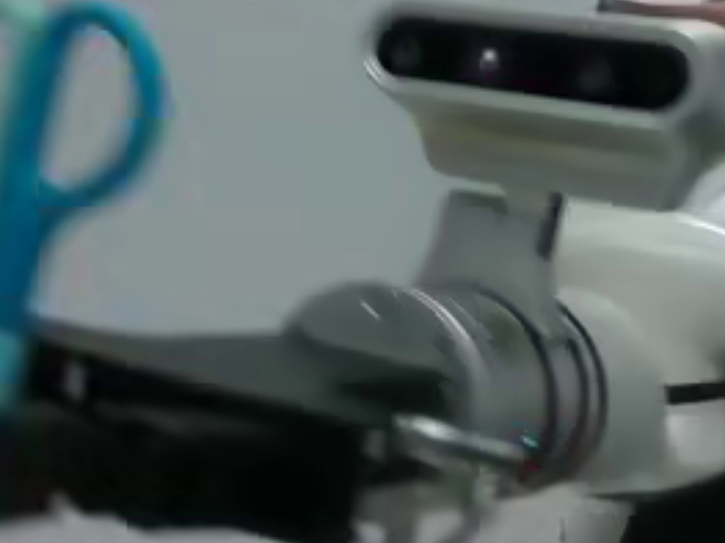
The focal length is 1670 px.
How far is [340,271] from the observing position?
2.760 ft

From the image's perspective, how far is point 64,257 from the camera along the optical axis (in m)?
0.837

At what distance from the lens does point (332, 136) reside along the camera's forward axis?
835mm

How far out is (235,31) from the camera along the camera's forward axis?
82.9 centimetres

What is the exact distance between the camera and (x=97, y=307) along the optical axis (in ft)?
2.756

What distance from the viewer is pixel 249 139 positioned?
2.737 ft

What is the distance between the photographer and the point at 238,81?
83.1cm

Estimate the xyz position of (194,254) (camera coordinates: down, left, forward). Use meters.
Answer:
(-0.008, 0.084, 0.839)

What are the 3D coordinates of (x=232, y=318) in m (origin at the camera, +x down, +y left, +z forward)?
(0.024, 0.065, 0.842)

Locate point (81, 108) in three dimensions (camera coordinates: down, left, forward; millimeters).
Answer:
(-82, 141, 832)

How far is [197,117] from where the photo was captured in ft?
2.731

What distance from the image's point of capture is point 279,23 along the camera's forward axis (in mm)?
829
